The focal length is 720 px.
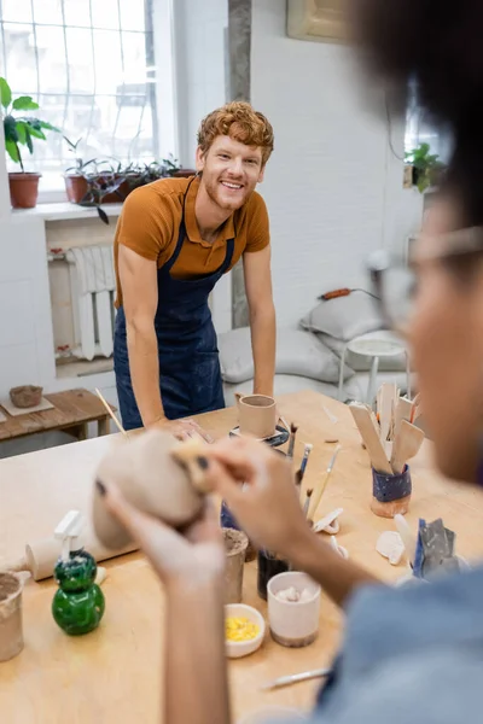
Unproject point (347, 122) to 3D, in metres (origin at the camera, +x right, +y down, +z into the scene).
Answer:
(0.62, -1.41, 4.27)

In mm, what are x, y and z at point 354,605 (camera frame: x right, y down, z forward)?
(92, 199, 592)

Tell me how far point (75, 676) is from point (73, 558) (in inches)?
7.8

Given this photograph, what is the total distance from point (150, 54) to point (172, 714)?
385cm

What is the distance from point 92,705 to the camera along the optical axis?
109 centimetres

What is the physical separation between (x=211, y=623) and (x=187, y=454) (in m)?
0.28

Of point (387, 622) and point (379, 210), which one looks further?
point (379, 210)

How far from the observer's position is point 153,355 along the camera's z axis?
6.91 feet

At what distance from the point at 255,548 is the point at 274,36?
3.21m

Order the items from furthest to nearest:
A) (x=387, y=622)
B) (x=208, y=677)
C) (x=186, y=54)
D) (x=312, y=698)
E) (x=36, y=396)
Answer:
1. (x=186, y=54)
2. (x=36, y=396)
3. (x=312, y=698)
4. (x=208, y=677)
5. (x=387, y=622)

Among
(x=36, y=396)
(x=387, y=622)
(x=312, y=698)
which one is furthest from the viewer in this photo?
(x=36, y=396)

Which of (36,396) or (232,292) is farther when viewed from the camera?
(232,292)

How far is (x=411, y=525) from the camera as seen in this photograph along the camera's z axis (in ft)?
5.26

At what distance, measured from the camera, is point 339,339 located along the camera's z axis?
405 cm

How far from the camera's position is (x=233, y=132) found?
2.11 m

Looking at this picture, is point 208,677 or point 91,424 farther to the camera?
point 91,424

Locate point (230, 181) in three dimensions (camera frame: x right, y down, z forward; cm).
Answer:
(-3, -53, 213)

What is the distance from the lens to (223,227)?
2.30 metres

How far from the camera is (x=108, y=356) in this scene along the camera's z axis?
3873 mm

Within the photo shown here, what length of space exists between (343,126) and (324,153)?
21cm

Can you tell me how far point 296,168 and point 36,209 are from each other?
58.8 inches

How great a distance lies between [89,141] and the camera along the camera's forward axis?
3.83 meters

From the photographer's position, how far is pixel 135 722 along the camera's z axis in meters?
1.05
